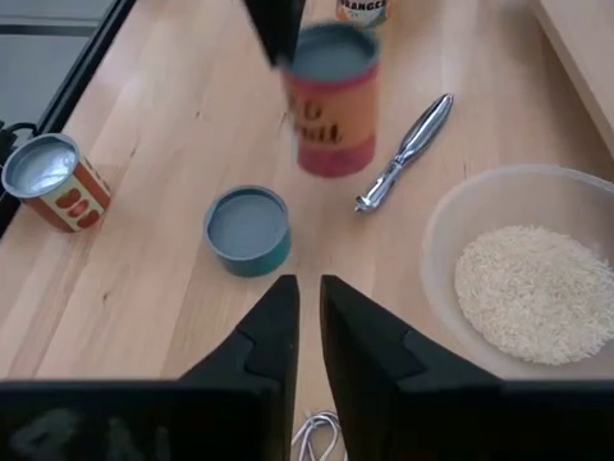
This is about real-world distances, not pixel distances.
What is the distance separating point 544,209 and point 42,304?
394mm

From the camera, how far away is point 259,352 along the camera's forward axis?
0.06m

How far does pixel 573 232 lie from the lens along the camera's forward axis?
313mm

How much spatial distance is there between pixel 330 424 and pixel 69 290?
22.8cm

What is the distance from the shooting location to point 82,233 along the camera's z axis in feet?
1.14

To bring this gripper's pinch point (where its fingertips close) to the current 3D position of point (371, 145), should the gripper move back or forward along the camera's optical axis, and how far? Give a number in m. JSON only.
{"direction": "forward", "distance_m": 0.178}

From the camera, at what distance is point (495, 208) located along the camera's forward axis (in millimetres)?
317

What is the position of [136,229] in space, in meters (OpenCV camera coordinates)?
(-0.148, -0.001, 0.346)

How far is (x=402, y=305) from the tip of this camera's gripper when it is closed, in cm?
21.2

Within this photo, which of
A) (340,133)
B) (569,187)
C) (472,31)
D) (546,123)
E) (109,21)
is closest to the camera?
(340,133)

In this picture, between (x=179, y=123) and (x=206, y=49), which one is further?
(x=206, y=49)

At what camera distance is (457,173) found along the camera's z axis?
361mm

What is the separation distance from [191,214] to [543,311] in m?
0.27

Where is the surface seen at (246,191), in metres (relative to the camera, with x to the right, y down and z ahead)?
(-0.049, -0.031, 0.324)

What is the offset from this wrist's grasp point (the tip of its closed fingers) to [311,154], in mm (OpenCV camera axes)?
(1, -70, 175)

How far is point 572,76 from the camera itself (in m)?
0.36

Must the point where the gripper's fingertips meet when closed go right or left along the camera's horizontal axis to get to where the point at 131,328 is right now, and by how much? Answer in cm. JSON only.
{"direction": "left", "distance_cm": 13.5}

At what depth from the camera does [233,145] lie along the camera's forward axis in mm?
388

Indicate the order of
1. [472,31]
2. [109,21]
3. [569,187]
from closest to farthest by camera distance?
[569,187] → [472,31] → [109,21]

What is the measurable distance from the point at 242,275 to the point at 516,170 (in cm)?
21.3

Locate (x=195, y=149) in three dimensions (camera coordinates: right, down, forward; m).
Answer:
(-0.107, -0.077, 0.387)

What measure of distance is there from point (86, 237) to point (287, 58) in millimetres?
232

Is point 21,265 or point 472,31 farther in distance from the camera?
point 472,31

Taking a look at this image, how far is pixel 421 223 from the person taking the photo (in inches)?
13.36

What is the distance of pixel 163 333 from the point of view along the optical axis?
30.2cm

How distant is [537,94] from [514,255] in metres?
0.18

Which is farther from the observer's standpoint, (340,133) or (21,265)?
(21,265)
